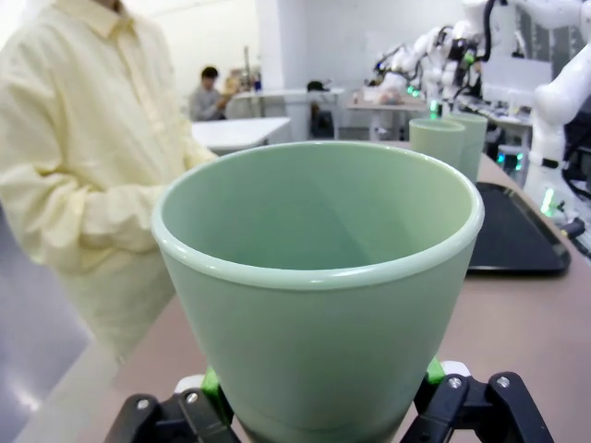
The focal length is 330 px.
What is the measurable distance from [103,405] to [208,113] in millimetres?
3677

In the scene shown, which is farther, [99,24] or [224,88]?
[224,88]

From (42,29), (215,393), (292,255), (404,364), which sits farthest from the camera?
(42,29)

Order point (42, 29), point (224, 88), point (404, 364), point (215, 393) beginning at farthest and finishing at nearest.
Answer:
point (224, 88) → point (42, 29) → point (215, 393) → point (404, 364)

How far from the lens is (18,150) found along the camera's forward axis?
1.182 ft

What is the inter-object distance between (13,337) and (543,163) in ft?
8.137

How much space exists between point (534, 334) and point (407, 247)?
0.974 feet

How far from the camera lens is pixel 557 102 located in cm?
65.6

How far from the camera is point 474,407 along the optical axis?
0.083 metres

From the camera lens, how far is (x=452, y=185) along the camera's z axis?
0.300 ft

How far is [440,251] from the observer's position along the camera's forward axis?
6.3cm

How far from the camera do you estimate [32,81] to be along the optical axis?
13.65 inches

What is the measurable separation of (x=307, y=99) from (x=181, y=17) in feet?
7.461

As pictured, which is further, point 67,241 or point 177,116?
point 177,116

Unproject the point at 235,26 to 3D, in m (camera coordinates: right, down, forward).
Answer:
(-0.768, -2.602, 3.818)

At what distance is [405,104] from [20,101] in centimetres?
218.2

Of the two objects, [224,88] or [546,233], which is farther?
[224,88]

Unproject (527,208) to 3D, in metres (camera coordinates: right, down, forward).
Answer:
(0.443, -0.035, 0.536)

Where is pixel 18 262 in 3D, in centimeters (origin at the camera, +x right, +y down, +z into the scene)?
(-212.0, 27.7, 195.1)

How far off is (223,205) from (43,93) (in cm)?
45.9

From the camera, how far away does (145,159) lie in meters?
0.529

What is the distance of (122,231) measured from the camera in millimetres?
473

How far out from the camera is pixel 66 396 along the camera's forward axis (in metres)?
1.076
